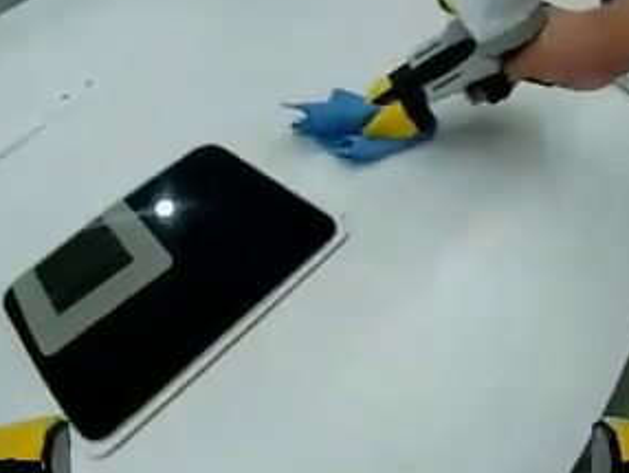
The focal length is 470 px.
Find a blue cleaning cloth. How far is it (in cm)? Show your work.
Pixel: (333, 122)
Edge pixels: (338, 154), (366, 105)
Span in the image = √((366 − 338)² + (154 − 105)²) = 56 px
Physical span ≈ 4.9 cm
Distance from the camera = focal length × physical span ÷ span in the image = 470 × 4.9 ÷ 56 = 41.1 cm
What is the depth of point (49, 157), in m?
0.419
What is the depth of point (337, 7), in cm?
60.1
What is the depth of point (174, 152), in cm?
40.9
